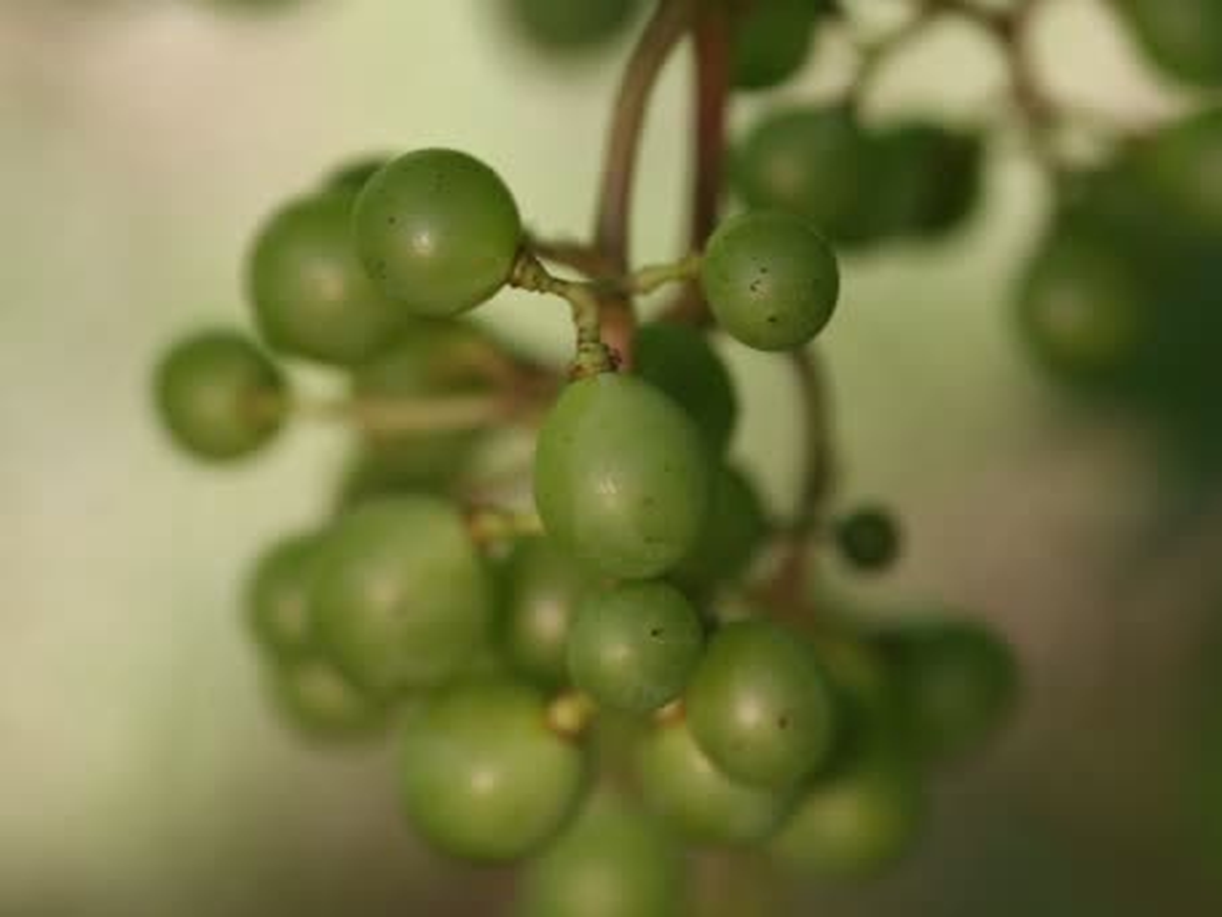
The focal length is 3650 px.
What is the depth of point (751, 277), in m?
0.23
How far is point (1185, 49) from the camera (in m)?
0.29
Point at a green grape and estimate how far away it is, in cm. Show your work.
Location: (623, 475)
Edge pixels: (590, 376), (652, 575)
Apparent size = √((652 − 590)² + (575 − 376)²) = 208 px
Real size ≈ 1.3 cm
Depth = focal length × real size / apparent size = 3650 × 1.3 / 208 = 22.8 cm
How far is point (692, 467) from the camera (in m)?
0.23
